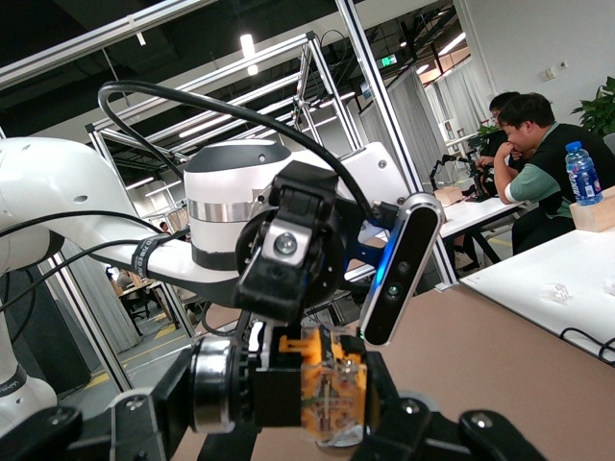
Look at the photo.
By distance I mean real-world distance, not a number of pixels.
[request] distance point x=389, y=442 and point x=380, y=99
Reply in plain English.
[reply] approx 119.4 cm
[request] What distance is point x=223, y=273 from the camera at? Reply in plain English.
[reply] 34.2 cm.
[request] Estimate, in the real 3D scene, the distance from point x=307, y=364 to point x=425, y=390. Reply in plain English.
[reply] About 80.0 cm, straight-line.
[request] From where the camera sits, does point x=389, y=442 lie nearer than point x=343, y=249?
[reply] yes
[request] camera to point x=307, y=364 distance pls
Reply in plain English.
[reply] I'd say 12.9 cm.
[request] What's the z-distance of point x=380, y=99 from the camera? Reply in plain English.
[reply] Around 117.1 cm.
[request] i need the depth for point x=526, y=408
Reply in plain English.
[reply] The camera is 66.5 cm from point x=526, y=408.
